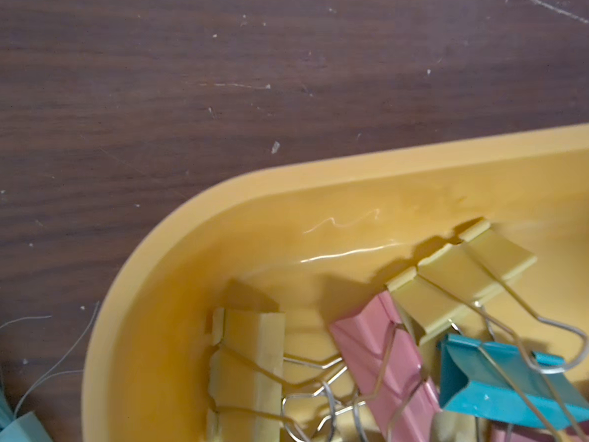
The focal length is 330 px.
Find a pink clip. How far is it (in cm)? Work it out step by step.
Position in the image: (361, 333)
Edges: (361, 393), (421, 362)
Size in pixels = sqrt((421 - 361)^2 + (393 - 362)^2) = 68 px
Real size: about 2.6 cm
Depth = focal length * real size / size in pixels = 330 * 2.6 / 68 = 12.6 cm
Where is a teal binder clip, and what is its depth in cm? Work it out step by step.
Position in the image: (487, 375)
Edges: (441, 370), (584, 399)
Size in pixels = sqrt((584 - 441)^2 + (399 - 370)^2) = 146 px
Real size: about 5.9 cm
Depth = focal length * real size / size in pixels = 330 * 5.9 / 146 = 13.3 cm
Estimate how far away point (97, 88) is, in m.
0.139
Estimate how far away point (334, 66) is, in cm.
14.8
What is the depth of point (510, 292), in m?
0.148
